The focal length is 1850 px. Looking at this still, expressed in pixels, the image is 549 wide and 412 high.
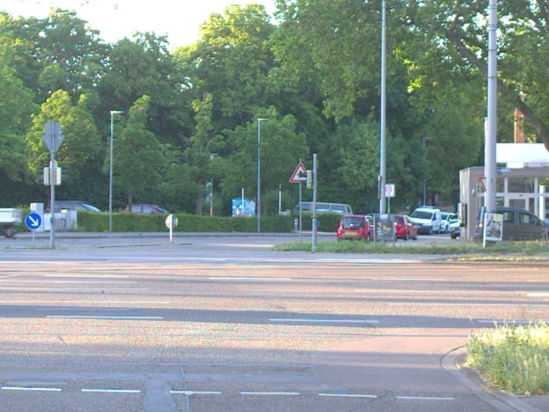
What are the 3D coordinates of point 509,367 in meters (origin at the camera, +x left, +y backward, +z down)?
(-2.17, -17.21, 1.48)

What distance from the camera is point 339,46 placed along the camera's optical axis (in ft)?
226

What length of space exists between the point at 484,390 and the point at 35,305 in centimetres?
1127

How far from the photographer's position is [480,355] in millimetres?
20460

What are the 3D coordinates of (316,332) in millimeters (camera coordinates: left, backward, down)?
(-535, -23589, 1595)

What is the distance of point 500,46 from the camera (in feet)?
237

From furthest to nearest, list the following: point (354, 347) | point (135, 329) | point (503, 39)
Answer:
1. point (503, 39)
2. point (135, 329)
3. point (354, 347)

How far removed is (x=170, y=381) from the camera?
655 inches

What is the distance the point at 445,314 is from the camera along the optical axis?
2652 centimetres

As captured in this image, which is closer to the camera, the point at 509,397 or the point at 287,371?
the point at 509,397

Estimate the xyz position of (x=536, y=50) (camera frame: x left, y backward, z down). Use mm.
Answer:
(-8824, -63060, -5226)

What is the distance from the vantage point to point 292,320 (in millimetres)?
25261

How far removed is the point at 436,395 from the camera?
653 inches

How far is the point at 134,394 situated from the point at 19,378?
138 centimetres

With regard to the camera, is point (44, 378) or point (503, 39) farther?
point (503, 39)

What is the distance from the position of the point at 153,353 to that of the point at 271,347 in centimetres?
174

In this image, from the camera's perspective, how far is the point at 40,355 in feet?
62.7

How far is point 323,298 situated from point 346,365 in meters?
10.4

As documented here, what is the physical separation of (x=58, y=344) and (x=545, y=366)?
5872 millimetres

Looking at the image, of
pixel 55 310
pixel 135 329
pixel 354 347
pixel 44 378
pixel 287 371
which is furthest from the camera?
pixel 55 310

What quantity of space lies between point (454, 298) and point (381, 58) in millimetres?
41748

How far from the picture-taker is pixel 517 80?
233 ft

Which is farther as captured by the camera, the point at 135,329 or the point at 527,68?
the point at 527,68
